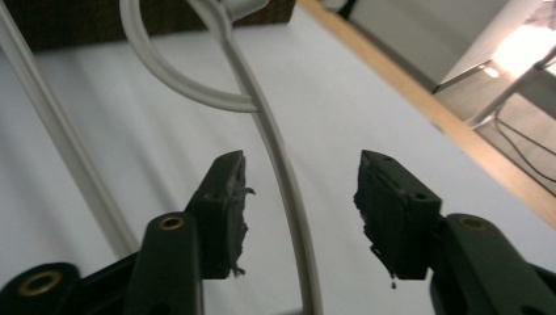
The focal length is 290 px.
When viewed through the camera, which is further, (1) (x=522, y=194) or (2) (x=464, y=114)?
(2) (x=464, y=114)

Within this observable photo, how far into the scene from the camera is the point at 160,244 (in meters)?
0.061

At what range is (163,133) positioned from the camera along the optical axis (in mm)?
290

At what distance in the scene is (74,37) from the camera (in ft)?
1.036

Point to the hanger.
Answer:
[278,163]

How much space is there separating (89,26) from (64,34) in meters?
0.026

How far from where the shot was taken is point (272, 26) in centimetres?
46.1

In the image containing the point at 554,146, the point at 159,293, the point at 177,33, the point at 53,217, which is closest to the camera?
the point at 159,293

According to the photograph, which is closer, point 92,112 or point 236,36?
point 92,112

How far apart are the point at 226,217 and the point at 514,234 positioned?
387 mm

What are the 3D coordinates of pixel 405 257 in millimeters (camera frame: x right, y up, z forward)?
(35, -27, 77)

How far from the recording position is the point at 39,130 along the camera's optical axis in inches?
10.17

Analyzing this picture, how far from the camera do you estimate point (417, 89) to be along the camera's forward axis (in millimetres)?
505

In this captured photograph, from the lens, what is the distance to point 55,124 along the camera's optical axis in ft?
0.864

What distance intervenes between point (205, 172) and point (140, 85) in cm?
13.5

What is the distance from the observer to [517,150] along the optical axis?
1.550 meters

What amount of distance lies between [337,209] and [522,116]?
2.129 metres

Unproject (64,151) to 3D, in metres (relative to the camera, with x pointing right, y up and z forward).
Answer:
(-0.189, 0.005, 0.251)
